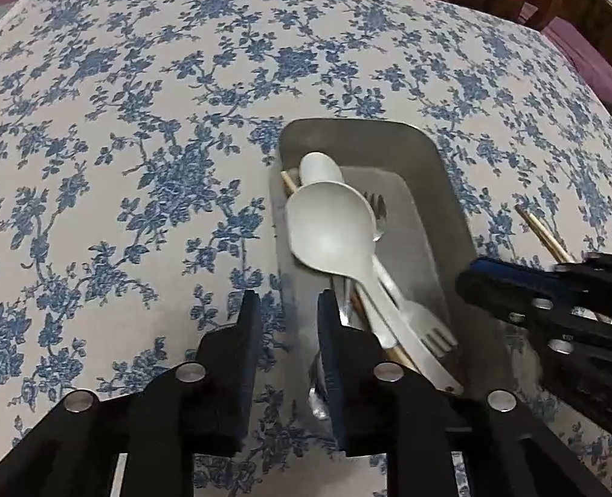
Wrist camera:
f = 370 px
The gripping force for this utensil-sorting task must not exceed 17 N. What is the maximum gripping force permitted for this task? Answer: The maximum permitted gripping force is 17 N.
What is the depth value of pixel <338, 404>, in cm? Answer: The camera is 8 cm from pixel <338, 404>.
Could you check which is nearer to the camera, the worktop at <61, 185> or pixel <25, 334>? Answer: Pretty sure it's pixel <25, 334>.
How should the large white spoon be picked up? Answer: Grasp it gently by its handle and lift it slowly so that the other utensils are not disturbed.
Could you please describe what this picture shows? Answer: A grey tray holding a large white spoon, forks and other utensils rests on a patterned tablecloth, with black gripper parts in the foreground.
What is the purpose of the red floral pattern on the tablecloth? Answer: The floral pattern is blue, not red.
